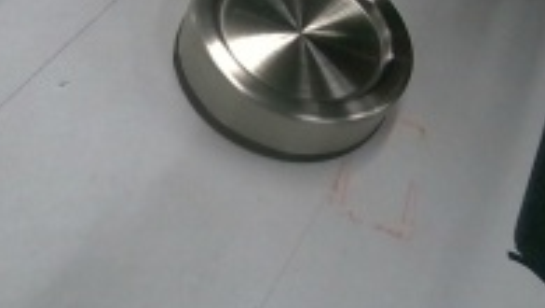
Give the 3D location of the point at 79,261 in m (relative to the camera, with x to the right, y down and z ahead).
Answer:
(-0.049, 0.027, 0.148)

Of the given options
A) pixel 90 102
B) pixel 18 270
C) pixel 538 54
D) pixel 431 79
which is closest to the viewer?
pixel 18 270

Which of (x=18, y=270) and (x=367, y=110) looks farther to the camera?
(x=367, y=110)

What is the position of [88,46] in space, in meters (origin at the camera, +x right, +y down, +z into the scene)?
(-0.058, -0.034, 0.184)

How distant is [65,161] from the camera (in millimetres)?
161

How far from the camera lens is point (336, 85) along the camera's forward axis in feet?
0.600

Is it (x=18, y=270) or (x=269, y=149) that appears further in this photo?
(x=269, y=149)

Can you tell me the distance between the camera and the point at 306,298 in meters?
0.164

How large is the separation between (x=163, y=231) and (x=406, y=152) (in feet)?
0.279

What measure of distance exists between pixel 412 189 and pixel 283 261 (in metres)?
0.052

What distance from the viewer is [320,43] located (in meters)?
0.189

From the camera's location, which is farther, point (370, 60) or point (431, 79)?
point (431, 79)

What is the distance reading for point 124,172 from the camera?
16.5cm

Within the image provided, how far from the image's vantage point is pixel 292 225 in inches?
6.86

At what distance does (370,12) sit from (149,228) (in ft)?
0.329

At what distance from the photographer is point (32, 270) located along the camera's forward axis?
0.143 meters

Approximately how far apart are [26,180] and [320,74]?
8.9cm

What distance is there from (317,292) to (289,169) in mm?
38

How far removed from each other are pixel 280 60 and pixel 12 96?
79 mm

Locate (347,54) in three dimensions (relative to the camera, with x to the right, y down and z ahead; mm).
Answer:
(22, -30, 190)

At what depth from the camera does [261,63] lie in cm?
17.8

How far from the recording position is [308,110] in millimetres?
175

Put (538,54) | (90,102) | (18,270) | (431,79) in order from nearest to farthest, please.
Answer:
(18,270) → (90,102) → (431,79) → (538,54)
